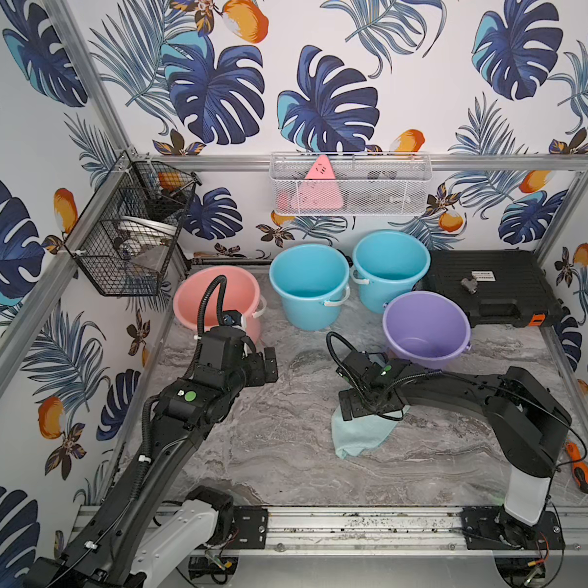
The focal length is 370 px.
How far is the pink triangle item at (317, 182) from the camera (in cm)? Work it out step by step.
Opposite edges: (317, 157), (317, 208)
Physical size ≈ 12.5 cm
Size in pixels = 208 − 157 = 51 px
Distance = focal length × physical size ÷ size in pixels = 370 × 12.5 ÷ 51 = 90.7 cm
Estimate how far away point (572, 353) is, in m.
1.068
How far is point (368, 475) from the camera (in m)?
0.835
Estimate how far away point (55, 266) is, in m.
0.693
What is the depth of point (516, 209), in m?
1.072
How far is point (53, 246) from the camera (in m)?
0.706
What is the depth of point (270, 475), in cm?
83.4
